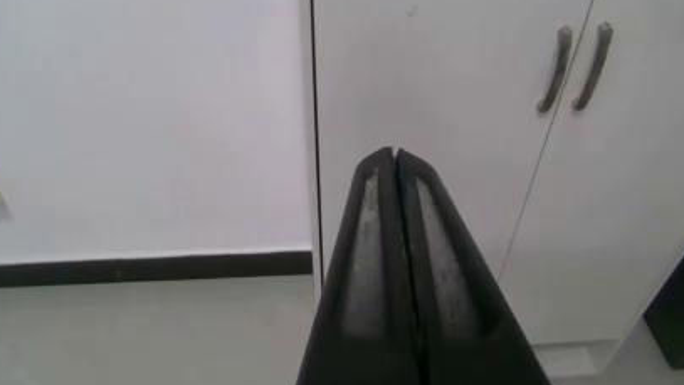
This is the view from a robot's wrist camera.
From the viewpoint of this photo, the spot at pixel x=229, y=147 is 805 mm away.
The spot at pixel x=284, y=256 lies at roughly 979 mm from the camera.
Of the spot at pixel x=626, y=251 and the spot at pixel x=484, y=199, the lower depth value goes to the spot at pixel x=484, y=199.
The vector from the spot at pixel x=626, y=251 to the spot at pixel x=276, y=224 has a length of 531 mm.
